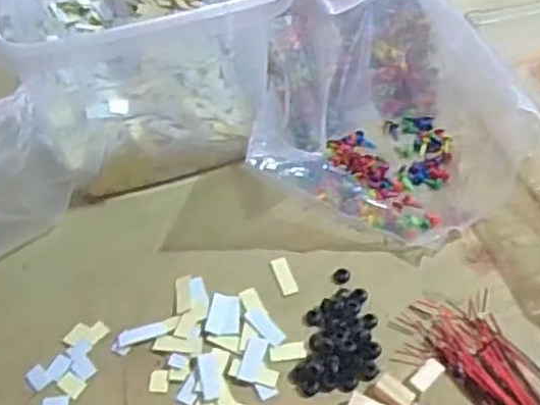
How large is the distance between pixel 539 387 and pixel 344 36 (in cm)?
25.0

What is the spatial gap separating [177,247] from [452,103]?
0.25 m

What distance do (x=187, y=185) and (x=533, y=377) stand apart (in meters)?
0.26

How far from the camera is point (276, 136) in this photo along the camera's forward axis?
1.475 ft

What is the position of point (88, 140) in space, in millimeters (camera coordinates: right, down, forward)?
(-133, -45, 479)

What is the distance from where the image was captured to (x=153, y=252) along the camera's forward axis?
46.2 cm

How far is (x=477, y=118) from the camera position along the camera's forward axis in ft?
1.69

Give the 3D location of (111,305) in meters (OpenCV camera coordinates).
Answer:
(-0.102, 0.066, 0.431)

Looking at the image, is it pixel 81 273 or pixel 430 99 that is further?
pixel 430 99

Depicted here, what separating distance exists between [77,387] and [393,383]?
0.18 m

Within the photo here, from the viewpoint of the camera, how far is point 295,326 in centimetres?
40.8

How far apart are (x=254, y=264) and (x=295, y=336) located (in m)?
0.06

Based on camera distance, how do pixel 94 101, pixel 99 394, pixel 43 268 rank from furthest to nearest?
pixel 94 101
pixel 43 268
pixel 99 394

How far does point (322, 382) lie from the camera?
1.248ft

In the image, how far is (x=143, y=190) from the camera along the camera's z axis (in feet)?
1.60

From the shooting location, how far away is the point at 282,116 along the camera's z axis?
0.47 meters

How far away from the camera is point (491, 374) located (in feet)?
1.25

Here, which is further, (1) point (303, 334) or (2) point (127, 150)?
(2) point (127, 150)

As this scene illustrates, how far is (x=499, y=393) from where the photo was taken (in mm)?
373

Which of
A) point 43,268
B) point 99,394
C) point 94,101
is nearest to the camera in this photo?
point 99,394

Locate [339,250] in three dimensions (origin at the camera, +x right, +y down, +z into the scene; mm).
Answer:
(47, 32, 446)

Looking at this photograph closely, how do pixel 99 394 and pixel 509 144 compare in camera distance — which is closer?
pixel 99 394

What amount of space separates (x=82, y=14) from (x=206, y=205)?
248 millimetres
